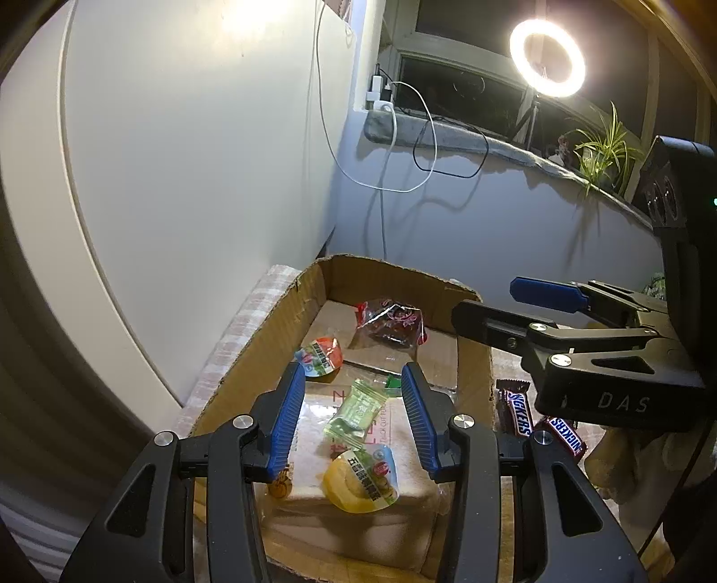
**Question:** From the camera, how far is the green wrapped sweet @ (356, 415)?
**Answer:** 0.158 m.

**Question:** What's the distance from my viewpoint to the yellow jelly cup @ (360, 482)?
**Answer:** It's about 0.124 m away.

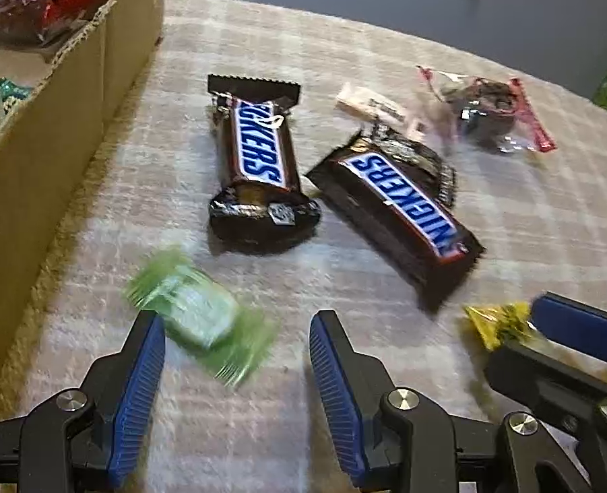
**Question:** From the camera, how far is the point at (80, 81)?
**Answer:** 0.105 m.

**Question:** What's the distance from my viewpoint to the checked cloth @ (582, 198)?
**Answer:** It's about 0.235 m away.

